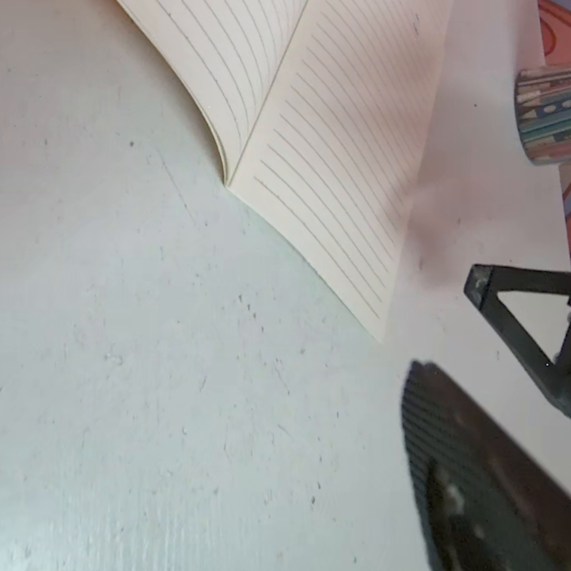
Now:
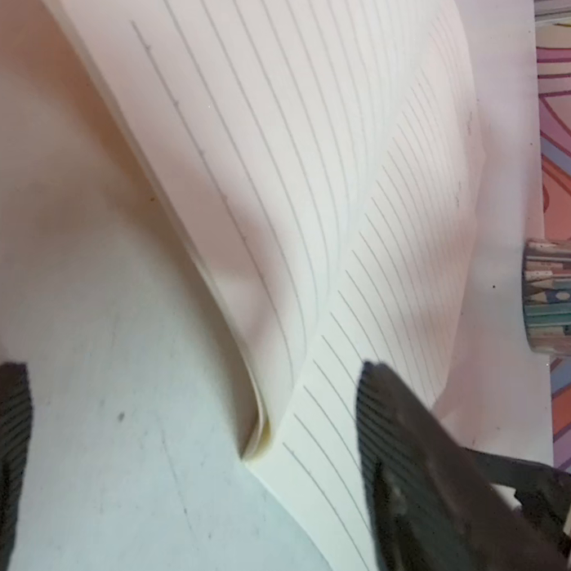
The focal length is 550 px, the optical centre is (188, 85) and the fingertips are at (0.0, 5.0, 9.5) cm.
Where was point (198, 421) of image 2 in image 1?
[187, 155]
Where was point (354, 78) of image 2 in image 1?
out of view
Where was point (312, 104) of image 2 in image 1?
out of view
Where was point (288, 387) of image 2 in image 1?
[243, 136]
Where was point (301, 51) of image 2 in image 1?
out of view
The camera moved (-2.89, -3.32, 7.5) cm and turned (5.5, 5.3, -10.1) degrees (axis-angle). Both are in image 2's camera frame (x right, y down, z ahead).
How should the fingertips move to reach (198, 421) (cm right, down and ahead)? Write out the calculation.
Match in image 1: (187, 155)
Lens distortion: small
Without the rotation = (187, 155) rotated by (-5.5, -5.3, 10.1) degrees = (118, 204)
Disparity in y = 204 − 421 = -217 px
Pixels from centre = 204 − 85 = 119 px
Depth = (focal length × move down − pixels from centre × move ahead) / disparity = (550 × (-3.32) − 119 × 7.5) / (-217) = (-1826 − 892.5) / (-217) = -2718.5 / (-217) = 12.5 cm
Right of the camera ≈ 0.2 cm
Down from the camera ≈ 7.2 cm
Offset = (right, down, depth) − fingertips = (0.2, 7.2, 12.5) − (0.0, 5.0, 9.5) = (0.2, 2.2, 3.0) cm
Would the fingertips close on that exact spot? no
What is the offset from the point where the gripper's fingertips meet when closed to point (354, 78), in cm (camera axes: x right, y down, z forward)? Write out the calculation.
Match in image 1: out of view, so can't triangulate
Depth by eye ≈ 15.5 cm
Right of the camera = (x − centre x) × depth / focal length = (354 − 188) × 15.5 / 550 = 4.7 cm
Down from the camera = (y − centre y) × depth / focal length = (78 − 85) × 15.5 / 550 = -0.2 cm
Offset = (right, down, depth) − fingertips = (4.7, -0.2, 15.5) − (0.0, 5.0, 9.5) = (4.7, -5.2, 6.0) cm
Would the fingertips close on that exact spot? no
